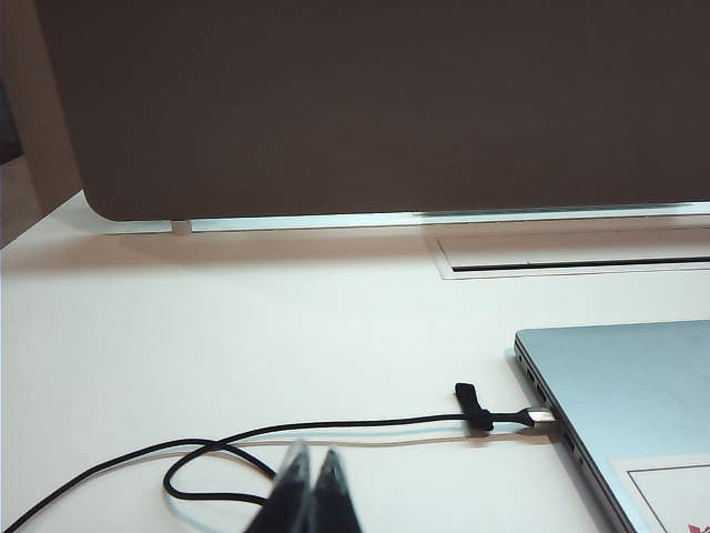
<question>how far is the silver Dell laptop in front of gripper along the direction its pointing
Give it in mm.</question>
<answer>188mm.</answer>
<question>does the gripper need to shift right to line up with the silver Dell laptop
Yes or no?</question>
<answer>yes</answer>
